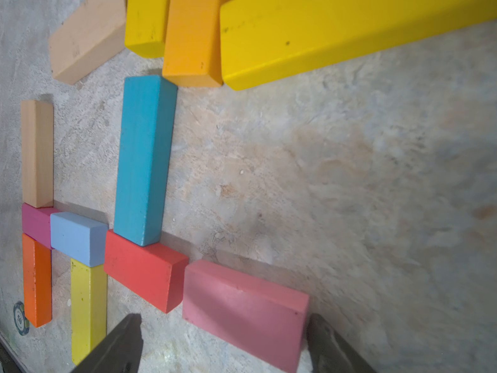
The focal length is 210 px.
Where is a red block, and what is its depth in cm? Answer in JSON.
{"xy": [141, 266], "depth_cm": 13.0}
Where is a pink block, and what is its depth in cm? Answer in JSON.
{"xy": [243, 316], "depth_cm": 9.7}
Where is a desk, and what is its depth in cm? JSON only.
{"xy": [371, 197], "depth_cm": 8.3}
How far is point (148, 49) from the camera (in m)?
0.12
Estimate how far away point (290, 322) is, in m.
0.09
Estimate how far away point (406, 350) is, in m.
0.08
